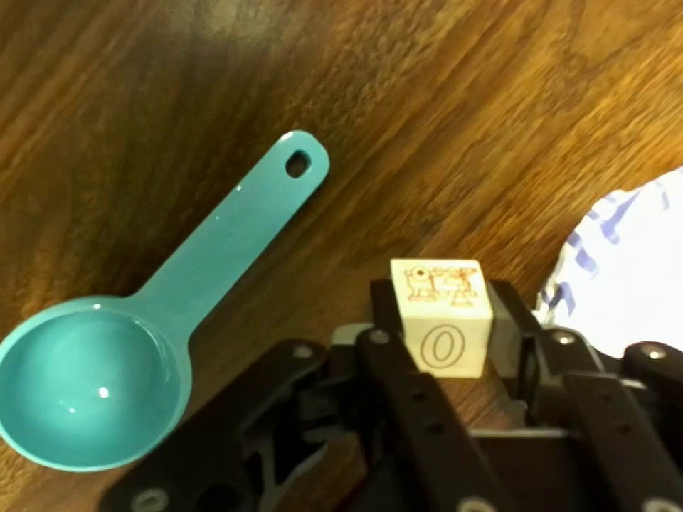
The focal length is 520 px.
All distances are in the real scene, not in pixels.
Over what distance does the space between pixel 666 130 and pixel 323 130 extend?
146 millimetres

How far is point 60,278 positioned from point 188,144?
70mm

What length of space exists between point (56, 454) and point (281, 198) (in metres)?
0.117

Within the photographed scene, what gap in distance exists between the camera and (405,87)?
0.635 ft

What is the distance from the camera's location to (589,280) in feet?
0.606

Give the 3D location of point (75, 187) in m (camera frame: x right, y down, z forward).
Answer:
(-0.094, -0.024, 0.185)

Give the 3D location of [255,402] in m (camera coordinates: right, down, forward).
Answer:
(-0.017, 0.028, 0.101)

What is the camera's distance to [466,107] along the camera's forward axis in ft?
0.657

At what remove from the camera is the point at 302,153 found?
192 millimetres

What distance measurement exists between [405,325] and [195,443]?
74 millimetres

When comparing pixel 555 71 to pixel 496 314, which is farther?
pixel 555 71

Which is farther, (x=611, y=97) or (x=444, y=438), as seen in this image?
(x=611, y=97)

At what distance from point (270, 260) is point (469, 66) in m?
0.106

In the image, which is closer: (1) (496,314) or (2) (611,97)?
(1) (496,314)

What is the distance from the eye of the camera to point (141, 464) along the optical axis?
0.282ft

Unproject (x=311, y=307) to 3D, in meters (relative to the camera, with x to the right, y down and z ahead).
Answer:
(-0.012, 0.022, 0.218)

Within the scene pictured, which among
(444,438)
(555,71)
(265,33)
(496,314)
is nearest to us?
(444,438)

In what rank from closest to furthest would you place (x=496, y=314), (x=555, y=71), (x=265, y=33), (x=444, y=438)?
(x=444, y=438) → (x=496, y=314) → (x=265, y=33) → (x=555, y=71)

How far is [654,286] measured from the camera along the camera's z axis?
23.7 centimetres

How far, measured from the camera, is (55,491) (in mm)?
225

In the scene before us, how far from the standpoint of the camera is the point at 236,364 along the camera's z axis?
221 mm

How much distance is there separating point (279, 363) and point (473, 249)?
13.1 cm

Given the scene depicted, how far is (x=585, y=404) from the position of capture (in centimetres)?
9.4
